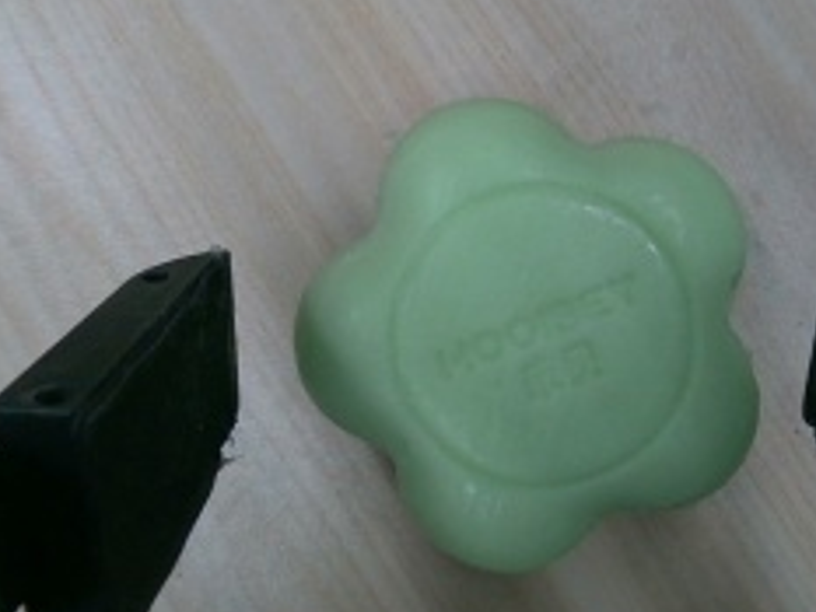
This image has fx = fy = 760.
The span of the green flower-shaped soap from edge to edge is 5.7 cm.
